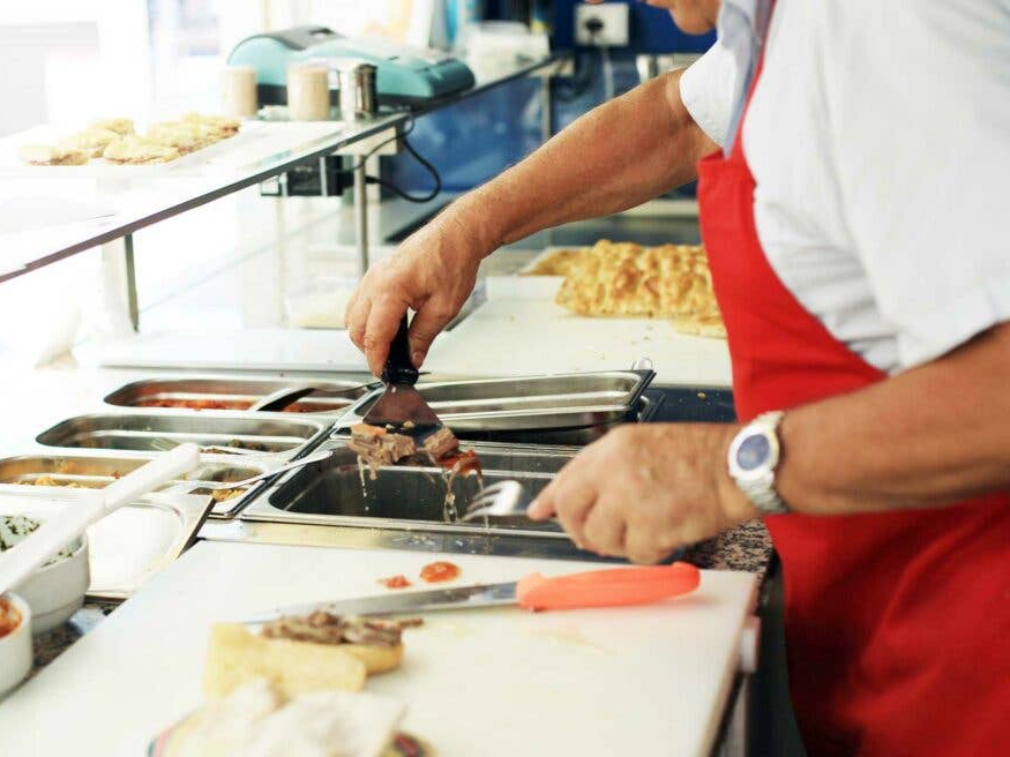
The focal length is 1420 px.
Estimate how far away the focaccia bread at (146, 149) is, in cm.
186.5
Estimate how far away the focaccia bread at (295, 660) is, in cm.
111.1
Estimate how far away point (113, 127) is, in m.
2.012
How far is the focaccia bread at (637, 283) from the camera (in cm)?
268.6
